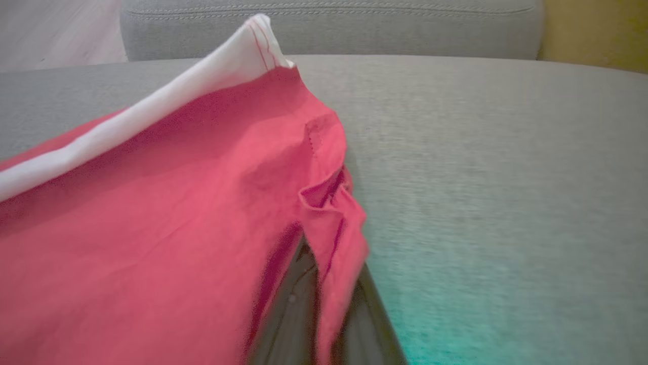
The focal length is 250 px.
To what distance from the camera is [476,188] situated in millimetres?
122

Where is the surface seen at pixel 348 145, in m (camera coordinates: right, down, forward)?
(0.013, -0.031, 0.135)

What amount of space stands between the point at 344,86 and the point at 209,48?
0.237 metres

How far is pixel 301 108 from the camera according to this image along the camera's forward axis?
0.133 m

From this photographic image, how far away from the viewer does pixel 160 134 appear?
118 millimetres

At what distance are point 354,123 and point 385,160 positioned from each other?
0.031 m

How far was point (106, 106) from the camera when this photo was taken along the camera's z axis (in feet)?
0.512

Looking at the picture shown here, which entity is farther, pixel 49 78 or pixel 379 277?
pixel 49 78

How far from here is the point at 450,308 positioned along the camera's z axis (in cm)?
9.7

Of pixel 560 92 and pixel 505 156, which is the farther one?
pixel 560 92

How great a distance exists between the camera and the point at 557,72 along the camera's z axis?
0.175m

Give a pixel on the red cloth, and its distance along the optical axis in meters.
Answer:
[151,227], 0.105 meters

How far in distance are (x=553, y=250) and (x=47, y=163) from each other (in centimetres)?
22.3

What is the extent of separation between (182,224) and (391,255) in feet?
0.290

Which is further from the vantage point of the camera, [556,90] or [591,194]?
[556,90]

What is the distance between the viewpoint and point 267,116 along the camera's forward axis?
13.0 centimetres

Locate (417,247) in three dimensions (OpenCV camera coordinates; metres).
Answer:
(0.040, 0.019, 0.108)

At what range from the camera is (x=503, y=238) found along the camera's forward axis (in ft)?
0.361
